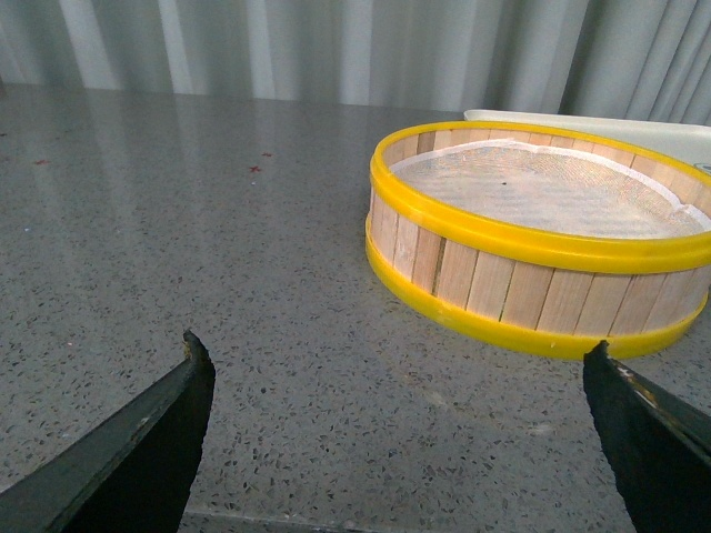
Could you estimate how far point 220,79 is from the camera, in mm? 736 millimeters
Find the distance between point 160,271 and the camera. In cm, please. 27.3 centimeters
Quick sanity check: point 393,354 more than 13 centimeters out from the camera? yes
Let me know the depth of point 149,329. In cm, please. 22.6 centimeters
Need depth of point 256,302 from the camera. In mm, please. 250 millimeters
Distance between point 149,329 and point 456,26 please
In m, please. 0.644 meters
